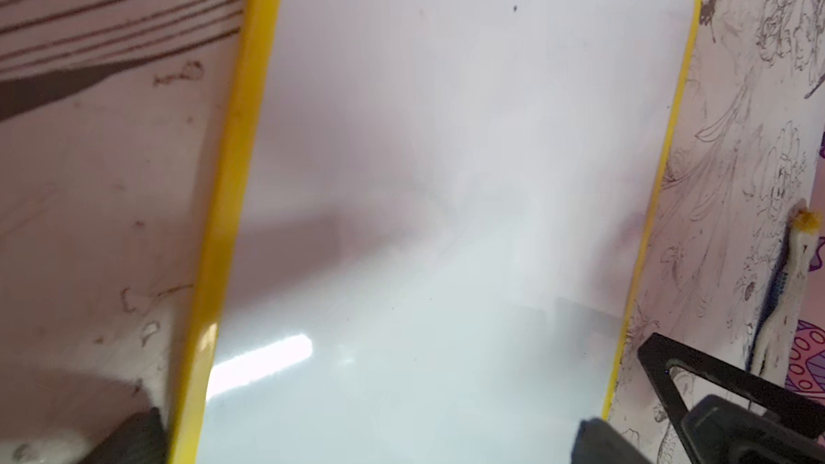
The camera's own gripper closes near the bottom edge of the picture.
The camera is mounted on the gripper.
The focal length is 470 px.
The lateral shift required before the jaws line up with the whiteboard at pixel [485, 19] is 0.032 metres to the right.
